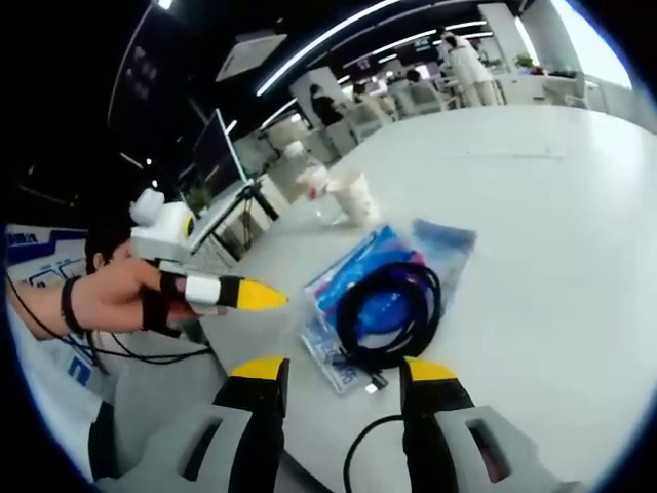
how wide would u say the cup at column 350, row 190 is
I'd estimate 5.2 centimeters.
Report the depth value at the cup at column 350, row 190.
That's 32.3 centimeters.
